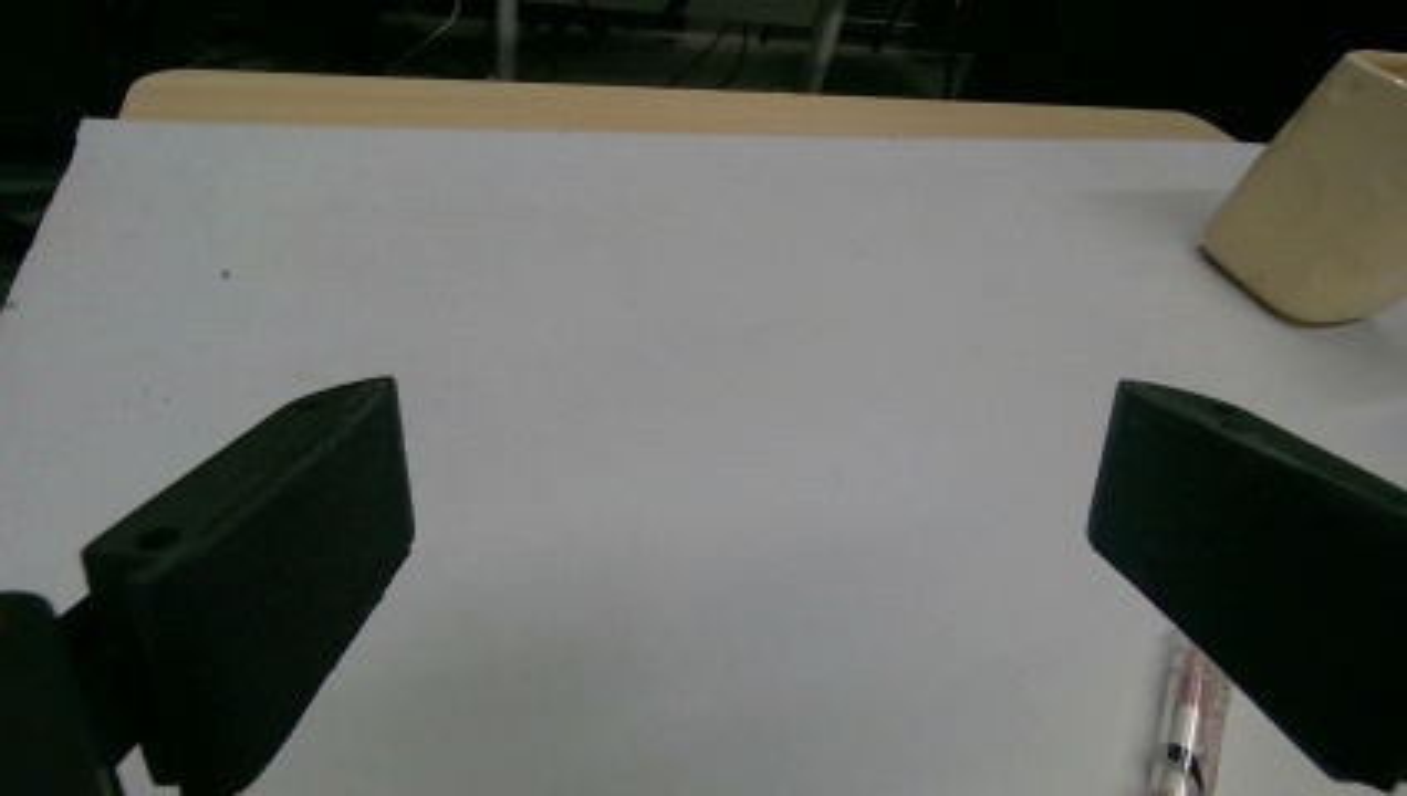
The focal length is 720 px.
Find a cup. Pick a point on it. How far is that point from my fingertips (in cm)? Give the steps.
Where the fingertips would meet: pixel (767, 411), depth ≈ 11.2 cm
Cup: pixel (1305, 230), depth ≈ 35.9 cm
Forward = object depth - fingertip depth = 35.9 - 11.2 = 24.7 cm
Right of the fingertips ≈ 29.2 cm
Down from the fingertips ≈ -8.6 cm
Distance = √(forward² + right² + down²) = √(24.7² + 29.2² + (-8.6)²) = 39.2 cm
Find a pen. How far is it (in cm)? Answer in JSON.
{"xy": [1199, 688], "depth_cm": 21.5}
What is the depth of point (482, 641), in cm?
18.4
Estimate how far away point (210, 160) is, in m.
0.293
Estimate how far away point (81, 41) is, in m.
1.133
